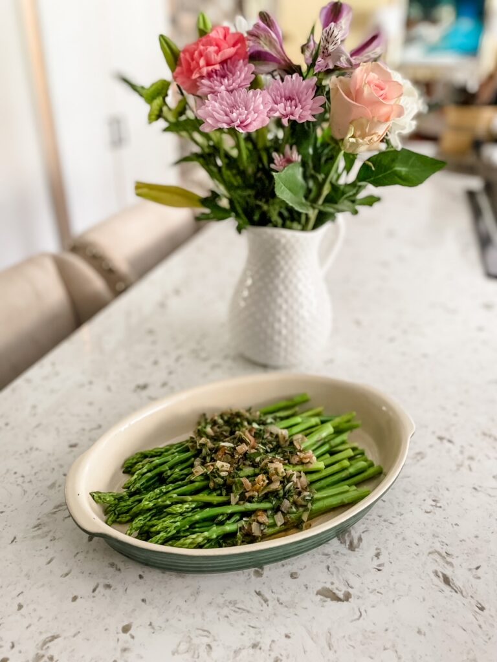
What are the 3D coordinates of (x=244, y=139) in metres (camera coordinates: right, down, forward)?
(-0.01, -0.27, 0.75)

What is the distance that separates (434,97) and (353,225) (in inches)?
76.8

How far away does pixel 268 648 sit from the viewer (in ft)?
1.56

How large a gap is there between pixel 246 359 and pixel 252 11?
461cm

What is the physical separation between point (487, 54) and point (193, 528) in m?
5.67

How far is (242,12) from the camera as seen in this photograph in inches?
173

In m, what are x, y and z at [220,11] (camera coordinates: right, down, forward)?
(-0.21, -2.47, 4.10)

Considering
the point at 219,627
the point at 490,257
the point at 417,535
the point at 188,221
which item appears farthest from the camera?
the point at 188,221

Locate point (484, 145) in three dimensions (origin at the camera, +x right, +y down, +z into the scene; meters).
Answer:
(0.95, -0.75, 2.13)

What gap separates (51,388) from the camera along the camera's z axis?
862 millimetres

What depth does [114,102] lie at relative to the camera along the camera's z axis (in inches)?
109

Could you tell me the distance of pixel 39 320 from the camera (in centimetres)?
109

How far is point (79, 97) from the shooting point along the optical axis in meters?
2.51

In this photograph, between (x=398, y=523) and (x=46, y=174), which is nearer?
(x=398, y=523)

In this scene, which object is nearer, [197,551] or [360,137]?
[197,551]

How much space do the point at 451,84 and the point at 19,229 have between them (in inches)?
80.7

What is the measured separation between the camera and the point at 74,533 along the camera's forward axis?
591 millimetres

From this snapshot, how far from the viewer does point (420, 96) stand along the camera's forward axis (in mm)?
769

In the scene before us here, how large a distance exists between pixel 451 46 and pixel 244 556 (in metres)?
5.65

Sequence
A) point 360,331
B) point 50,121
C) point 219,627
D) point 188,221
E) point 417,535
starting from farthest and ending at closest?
point 50,121 → point 188,221 → point 360,331 → point 417,535 → point 219,627

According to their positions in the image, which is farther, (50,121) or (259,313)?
(50,121)

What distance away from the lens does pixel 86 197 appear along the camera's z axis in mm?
2725

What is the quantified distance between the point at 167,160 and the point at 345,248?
2333 millimetres
